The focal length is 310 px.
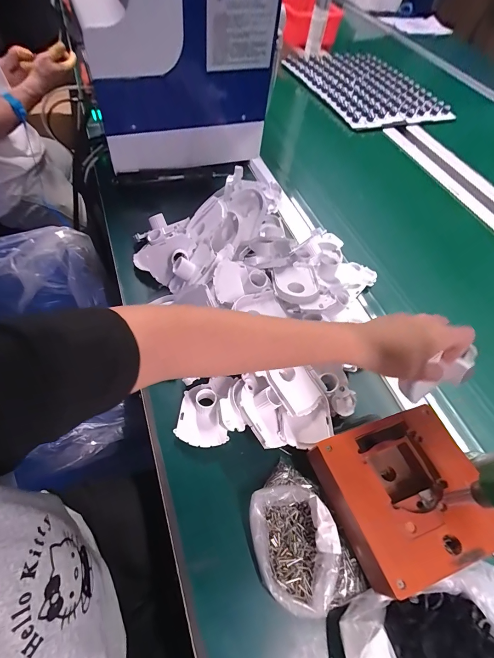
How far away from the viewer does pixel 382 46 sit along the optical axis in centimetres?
149.7

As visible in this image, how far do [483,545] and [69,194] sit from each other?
109.3cm

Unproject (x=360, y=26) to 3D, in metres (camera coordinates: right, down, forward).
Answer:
(0.419, -1.137, 1.441)

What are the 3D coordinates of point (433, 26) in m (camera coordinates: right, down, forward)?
(0.697, -1.125, 1.458)

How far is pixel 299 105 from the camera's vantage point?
4.093 feet

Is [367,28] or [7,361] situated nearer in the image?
[7,361]

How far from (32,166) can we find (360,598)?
3.865ft

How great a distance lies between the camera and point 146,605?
1.228 ft

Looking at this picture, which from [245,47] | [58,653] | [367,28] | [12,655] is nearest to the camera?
[12,655]

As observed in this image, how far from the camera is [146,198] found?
679 mm

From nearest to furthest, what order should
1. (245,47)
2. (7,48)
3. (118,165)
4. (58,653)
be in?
1. (58,653)
2. (245,47)
3. (118,165)
4. (7,48)

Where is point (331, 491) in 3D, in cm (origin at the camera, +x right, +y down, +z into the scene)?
(9.4, 18.9, 33.9)

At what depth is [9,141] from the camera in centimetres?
80.9

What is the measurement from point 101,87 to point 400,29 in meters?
1.399

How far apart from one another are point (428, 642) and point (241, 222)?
0.554 metres

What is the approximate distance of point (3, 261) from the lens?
685mm

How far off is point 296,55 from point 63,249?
0.932 m

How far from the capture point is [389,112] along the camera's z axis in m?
0.971

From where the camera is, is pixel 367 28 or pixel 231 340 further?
pixel 367 28

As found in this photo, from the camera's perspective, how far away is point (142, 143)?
641mm

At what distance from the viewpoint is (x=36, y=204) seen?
892mm

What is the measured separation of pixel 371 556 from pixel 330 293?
0.339 metres

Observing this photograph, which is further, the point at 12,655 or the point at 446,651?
the point at 446,651
